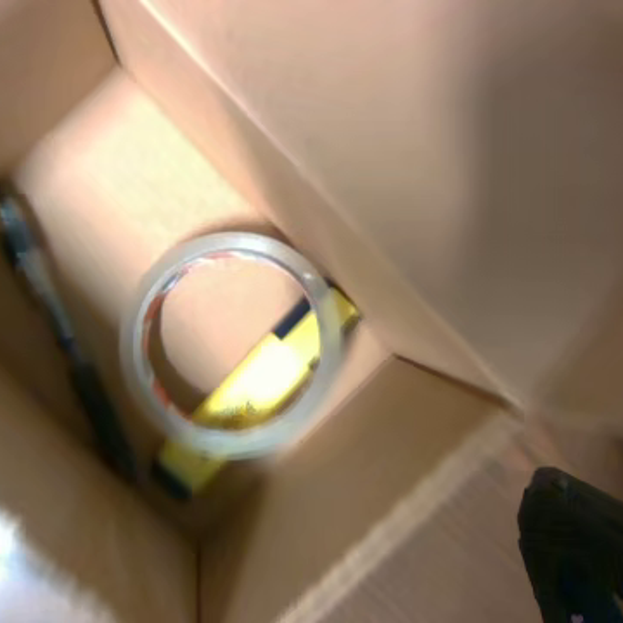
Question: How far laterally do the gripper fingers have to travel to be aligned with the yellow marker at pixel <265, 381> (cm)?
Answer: 0.9 right

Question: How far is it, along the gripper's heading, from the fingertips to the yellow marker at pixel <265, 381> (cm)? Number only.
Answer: 13.7

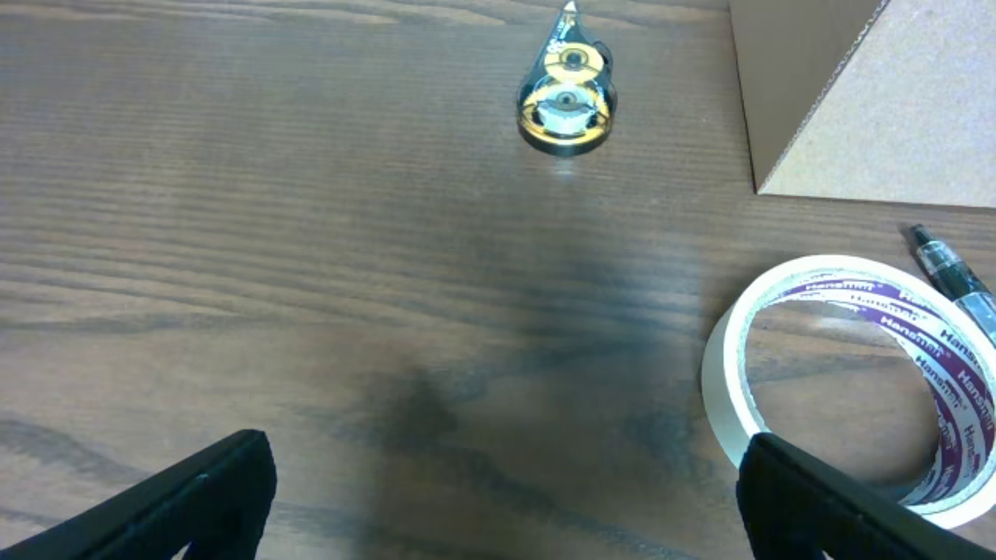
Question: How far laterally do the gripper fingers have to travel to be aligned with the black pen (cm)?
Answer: 17.5 right

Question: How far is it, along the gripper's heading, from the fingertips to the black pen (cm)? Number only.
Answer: 10.3

